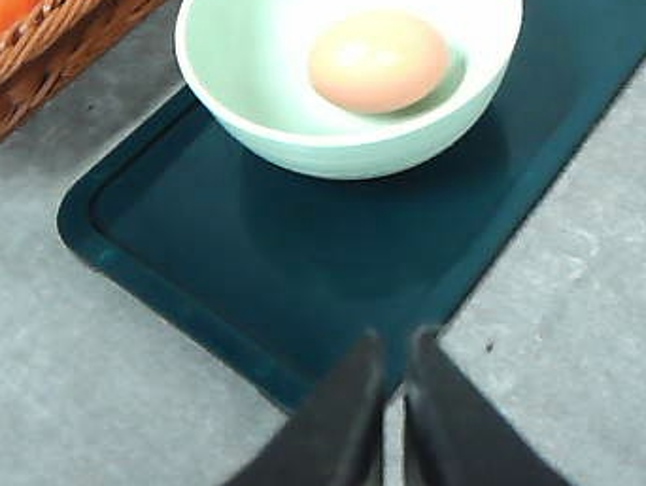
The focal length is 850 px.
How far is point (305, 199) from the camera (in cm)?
35.1
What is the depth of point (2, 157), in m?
0.384
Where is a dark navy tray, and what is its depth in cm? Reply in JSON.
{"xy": [272, 265], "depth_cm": 33.3}
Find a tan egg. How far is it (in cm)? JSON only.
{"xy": [378, 61], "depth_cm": 33.3}
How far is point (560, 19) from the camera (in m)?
0.400
